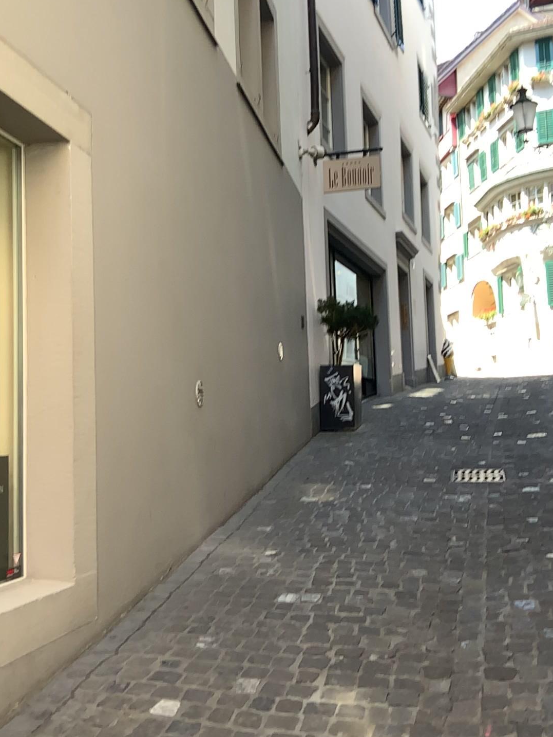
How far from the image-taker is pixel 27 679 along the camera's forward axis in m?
2.80

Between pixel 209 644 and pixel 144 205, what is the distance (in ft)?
6.83

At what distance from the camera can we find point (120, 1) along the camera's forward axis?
3.87 meters

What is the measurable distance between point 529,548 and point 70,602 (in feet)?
7.41

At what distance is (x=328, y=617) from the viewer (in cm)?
342

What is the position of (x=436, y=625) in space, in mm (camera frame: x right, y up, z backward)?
(636, -1022, -3267)

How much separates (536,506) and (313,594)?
1777 millimetres

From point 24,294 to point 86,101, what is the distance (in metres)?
0.85

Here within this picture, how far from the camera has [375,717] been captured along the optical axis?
8.42 ft

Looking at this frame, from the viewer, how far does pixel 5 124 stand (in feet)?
10.4

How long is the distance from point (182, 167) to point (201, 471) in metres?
1.73

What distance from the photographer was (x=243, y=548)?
4.48 metres

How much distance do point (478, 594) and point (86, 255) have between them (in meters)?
2.19

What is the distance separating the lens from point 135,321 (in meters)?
3.87

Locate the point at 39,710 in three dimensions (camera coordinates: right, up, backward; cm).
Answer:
(-77, -111, -269)

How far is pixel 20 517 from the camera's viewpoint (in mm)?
3218

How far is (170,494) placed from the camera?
4.21 meters

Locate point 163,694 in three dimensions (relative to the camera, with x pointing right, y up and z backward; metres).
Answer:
(-0.38, -1.09, -2.77)
